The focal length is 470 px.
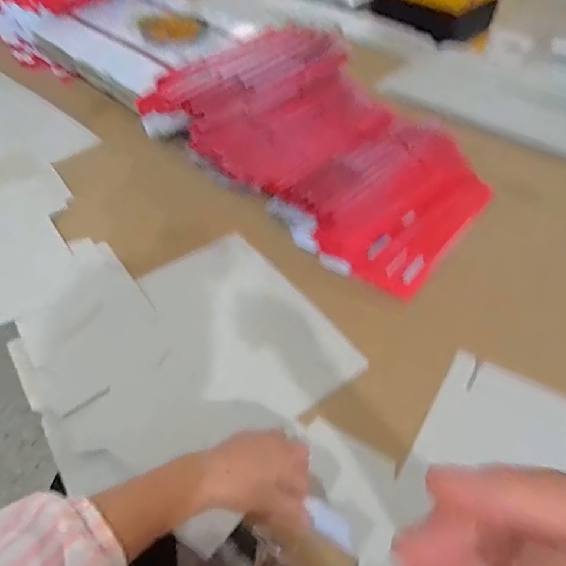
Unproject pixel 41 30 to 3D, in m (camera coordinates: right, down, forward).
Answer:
(-0.626, -0.653, 1.227)

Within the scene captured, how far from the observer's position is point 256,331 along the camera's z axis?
647 mm

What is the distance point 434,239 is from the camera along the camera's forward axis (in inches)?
28.83

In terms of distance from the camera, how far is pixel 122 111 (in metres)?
1.080

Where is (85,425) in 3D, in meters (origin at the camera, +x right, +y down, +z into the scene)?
(-0.233, 0.169, 0.561)

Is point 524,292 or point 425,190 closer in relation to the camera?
point 524,292

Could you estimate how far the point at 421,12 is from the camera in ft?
6.196

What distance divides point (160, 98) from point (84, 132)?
0.309 metres

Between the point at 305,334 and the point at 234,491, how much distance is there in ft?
0.891

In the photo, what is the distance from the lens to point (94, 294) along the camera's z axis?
66.4 centimetres

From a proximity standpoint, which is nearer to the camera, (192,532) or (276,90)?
(192,532)

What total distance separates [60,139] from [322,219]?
0.686 metres

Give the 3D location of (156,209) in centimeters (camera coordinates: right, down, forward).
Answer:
(-22.3, -13.0, 83.3)

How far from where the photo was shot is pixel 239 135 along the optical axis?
2.736 feet

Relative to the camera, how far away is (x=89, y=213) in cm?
81.1

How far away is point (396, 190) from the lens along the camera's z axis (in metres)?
0.765

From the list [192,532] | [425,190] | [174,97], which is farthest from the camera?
[174,97]

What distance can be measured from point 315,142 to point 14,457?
110.9 cm

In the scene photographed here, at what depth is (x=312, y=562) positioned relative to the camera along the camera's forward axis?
1.452ft

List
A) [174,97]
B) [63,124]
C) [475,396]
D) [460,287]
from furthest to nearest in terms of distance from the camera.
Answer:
[63,124] > [174,97] > [460,287] > [475,396]

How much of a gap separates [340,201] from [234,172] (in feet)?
0.675

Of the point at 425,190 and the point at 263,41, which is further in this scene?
the point at 263,41

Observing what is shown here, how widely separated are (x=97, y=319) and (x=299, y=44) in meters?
0.650
